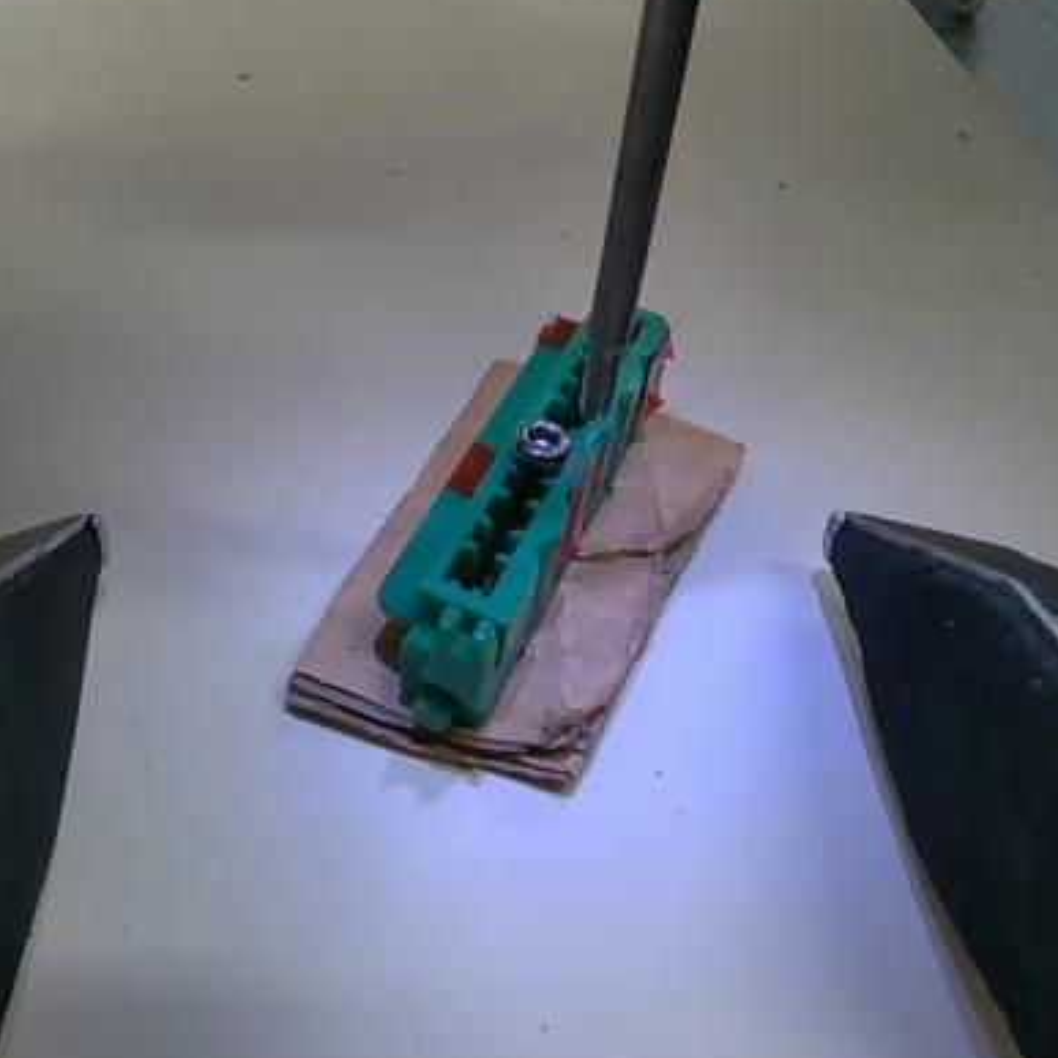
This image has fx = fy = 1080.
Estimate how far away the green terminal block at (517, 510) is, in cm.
9.5
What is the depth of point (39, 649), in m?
0.088
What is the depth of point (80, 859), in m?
0.087
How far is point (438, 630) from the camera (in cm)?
8.8
